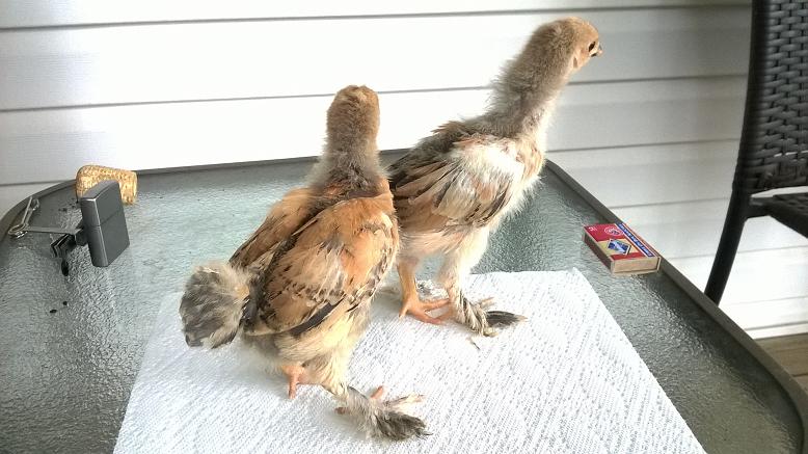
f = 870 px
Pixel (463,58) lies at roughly 84 centimeters from the camera.
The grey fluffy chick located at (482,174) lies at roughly 52 centimeters from the camera.
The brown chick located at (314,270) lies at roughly 45 centimeters from the camera.
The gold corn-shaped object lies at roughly 73 centimeters from the camera.
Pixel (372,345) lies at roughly 60 centimeters from the camera.
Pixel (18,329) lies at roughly 60 centimeters from the camera.
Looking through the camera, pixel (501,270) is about 69 centimeters away.
